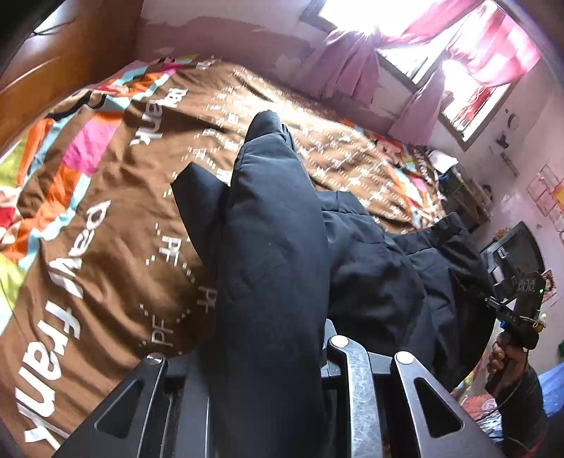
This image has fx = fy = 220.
i need the depth for the spot at pixel (441, 216) Answer: 104.9 cm
How much distance lies between the spot at pixel (425, 162) and the spot at pixel (182, 238), point to point? Answer: 161.0 cm
Measure the straight-line distance from the spot at pixel (443, 116) to the spot at pixel (441, 216). Answer: 90.9 cm
How far off is the spot at pixel (283, 312) from the spot at pixel (109, 302)? Answer: 22.1 cm
How far away from the viewer does the spot at pixel (443, 116) sit? Answer: 120.5 cm
Need depth of the spot at pixel (283, 312) from the camera. Answer: 6.7 cm
Which is nearer in depth, the spot at pixel (182, 238) or the spot at pixel (425, 162)? Answer: the spot at pixel (182, 238)
Which has more distance from the camera: the spot at pixel (109, 302) or the spot at pixel (217, 138)? Answer: the spot at pixel (217, 138)
